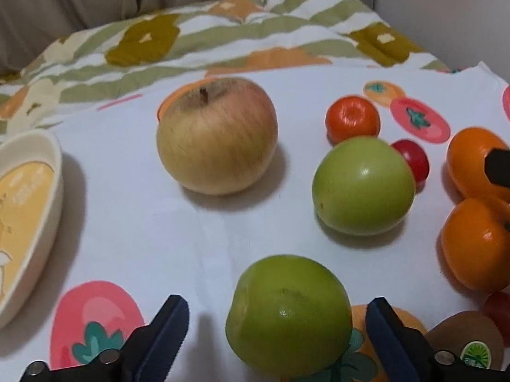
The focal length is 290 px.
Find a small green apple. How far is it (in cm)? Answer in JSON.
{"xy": [363, 189], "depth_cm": 13.0}
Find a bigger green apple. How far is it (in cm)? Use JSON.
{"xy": [289, 321], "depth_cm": 9.4}
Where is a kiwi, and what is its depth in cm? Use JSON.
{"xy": [460, 329], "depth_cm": 10.2}
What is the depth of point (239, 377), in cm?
12.5
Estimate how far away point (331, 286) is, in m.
0.106
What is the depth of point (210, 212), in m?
0.172
